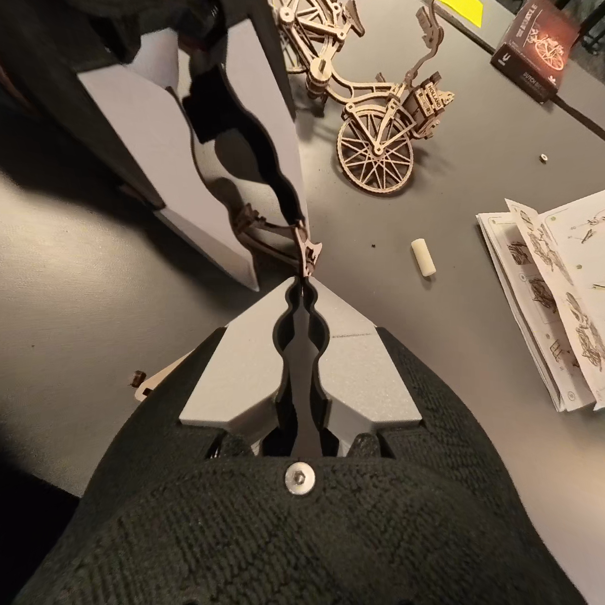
Find out if the spot at (342,502) is farther than 10 cm from the camera
a) Yes
b) No
Answer: b)
Find out if the spot at (59,62) is farther than 3.6 cm from the camera
a) Yes
b) No
Answer: a)
Find out if the spot at (539,190) is farther than 10 cm from the camera
a) Yes
b) No
Answer: a)
Find out if the spot at (6,244) is farther than 7 cm from the camera
a) No
b) Yes
Answer: b)
Find out if the spot at (400,171) is farther than 10 cm from the camera
a) Yes
b) No
Answer: a)
Find out if the spot at (424,258) is farther than 40 cm from the camera
a) Yes
b) No
Answer: b)
